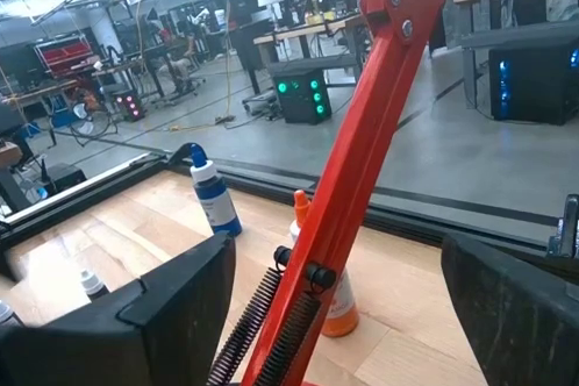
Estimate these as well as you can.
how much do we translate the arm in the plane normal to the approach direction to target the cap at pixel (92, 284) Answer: Left by 9.1 in; down by 6.6 in
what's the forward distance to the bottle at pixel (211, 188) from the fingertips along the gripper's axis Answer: 12.1 in
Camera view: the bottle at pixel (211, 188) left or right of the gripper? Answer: Left
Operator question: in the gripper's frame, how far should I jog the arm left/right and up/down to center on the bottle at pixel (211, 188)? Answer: Left by 4.8 in; down by 3.6 in
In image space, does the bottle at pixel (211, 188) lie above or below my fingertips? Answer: Above
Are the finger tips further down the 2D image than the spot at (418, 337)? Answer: No
